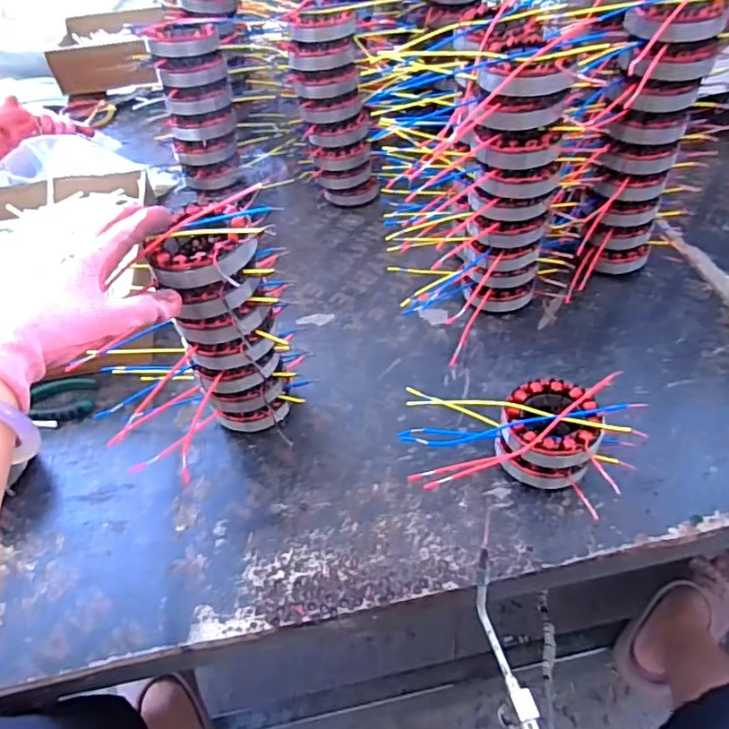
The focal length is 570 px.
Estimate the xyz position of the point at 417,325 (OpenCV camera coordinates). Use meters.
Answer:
(0.064, -0.047, 0.686)

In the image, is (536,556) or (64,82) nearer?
(536,556)

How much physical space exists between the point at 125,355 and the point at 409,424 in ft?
1.13

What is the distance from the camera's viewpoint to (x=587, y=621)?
38.37 inches

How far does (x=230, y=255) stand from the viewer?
431mm

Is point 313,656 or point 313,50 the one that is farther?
point 313,656

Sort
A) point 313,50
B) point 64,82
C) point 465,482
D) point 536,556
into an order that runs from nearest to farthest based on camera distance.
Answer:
point 536,556 → point 465,482 → point 313,50 → point 64,82

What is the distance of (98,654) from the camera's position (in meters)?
0.46

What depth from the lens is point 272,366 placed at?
1.800 ft

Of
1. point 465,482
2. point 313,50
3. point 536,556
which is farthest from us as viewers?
point 313,50

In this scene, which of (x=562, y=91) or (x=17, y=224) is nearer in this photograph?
(x=562, y=91)

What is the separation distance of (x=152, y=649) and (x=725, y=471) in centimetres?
52.0

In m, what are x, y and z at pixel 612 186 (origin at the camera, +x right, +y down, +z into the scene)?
(0.277, -0.199, 0.637)

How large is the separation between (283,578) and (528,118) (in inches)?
18.20

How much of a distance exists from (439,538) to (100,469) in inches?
13.64

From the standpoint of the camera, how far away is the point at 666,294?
68.0cm

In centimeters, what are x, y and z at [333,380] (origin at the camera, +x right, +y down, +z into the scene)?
(-3.5, 1.8, 63.7)

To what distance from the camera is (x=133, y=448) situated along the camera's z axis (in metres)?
0.59

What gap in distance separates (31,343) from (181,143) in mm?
498

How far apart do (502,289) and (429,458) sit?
23.0 centimetres

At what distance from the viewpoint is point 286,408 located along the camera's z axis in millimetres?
602

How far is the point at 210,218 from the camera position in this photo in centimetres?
46.2

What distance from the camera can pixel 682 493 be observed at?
0.51m
